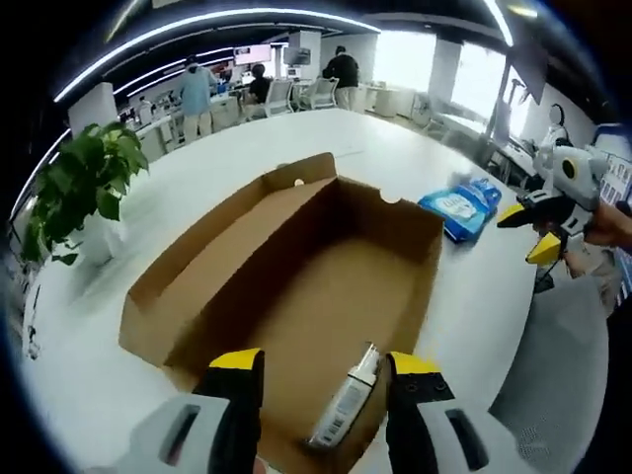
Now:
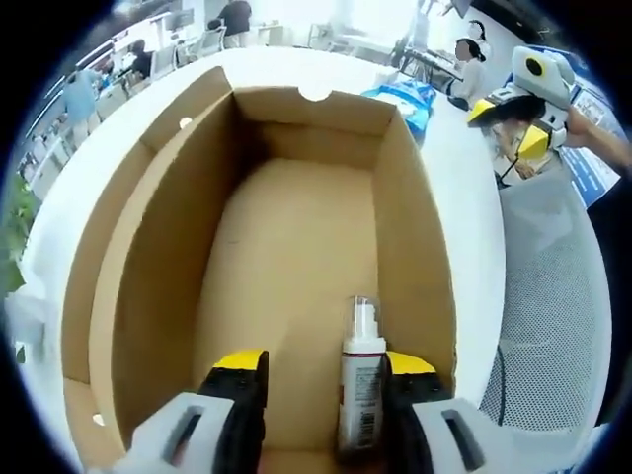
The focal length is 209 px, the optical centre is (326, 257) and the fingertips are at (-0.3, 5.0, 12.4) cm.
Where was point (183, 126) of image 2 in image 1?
[296, 185]
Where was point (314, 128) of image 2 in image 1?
[386, 221]
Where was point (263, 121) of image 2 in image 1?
[353, 204]
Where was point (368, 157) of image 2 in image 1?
[420, 253]
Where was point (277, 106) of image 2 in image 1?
[364, 198]
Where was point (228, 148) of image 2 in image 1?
[325, 216]
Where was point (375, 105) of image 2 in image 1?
[431, 215]
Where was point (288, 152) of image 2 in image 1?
[367, 233]
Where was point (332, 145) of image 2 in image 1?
[396, 237]
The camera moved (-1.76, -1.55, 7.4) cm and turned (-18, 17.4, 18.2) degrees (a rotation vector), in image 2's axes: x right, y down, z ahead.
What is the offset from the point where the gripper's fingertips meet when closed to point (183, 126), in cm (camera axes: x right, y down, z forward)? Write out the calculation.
Same point in image 1: (296, 185)
Lens distortion: too large to triangulate
Estimated depth ≈ 16.0 cm
Right of the camera ≈ -16.3 cm
Down from the camera ≈ -14.9 cm
Offset = (right, down, depth) - fingertips = (-16.3, -14.9, 16.0) - (-0.3, 5.0, 12.4) = (-16.0, -19.9, 3.6) cm
Between the fingers? no
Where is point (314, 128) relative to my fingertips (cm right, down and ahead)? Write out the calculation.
Same point in image 1: (386, 221)
Lens distortion: too large to triangulate
Estimated depth ≈ 17.3 cm
Right of the camera ≈ -1.1 cm
Down from the camera ≈ -12.4 cm
Offset = (right, down, depth) - fingertips = (-1.1, -12.4, 17.3) - (-0.3, 5.0, 12.4) = (-0.8, -17.4, 4.9) cm
Between the fingers? no
